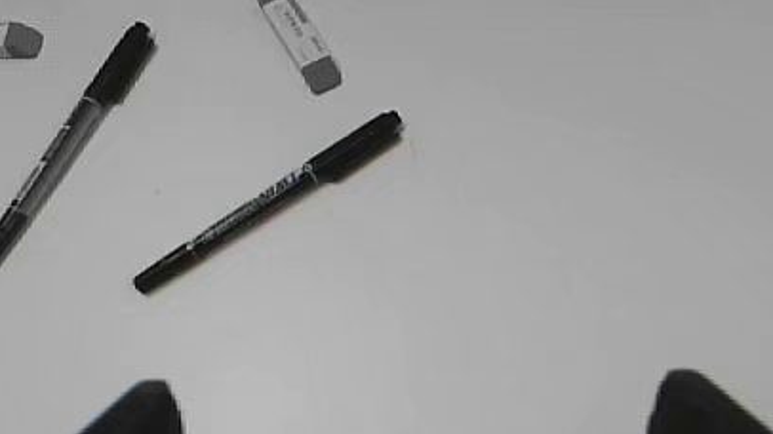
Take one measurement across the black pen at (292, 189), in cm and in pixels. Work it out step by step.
Real size: about 13.6 cm
Endpoints: (138, 286), (401, 122)
Size in the image = sqrt((401 - 138)^2 + (286 - 122)^2) = 310 px
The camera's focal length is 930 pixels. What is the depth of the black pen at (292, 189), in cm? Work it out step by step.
Depth = focal length * real size / size in the image = 930 * 13.6 / 310 = 40.8 cm
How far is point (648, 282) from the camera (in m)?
0.395
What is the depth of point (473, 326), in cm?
38.9
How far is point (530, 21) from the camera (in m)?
0.461
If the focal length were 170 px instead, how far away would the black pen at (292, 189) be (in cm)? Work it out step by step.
Depth = focal length * real size / size in the image = 170 * 13.6 / 310 = 7.5 cm
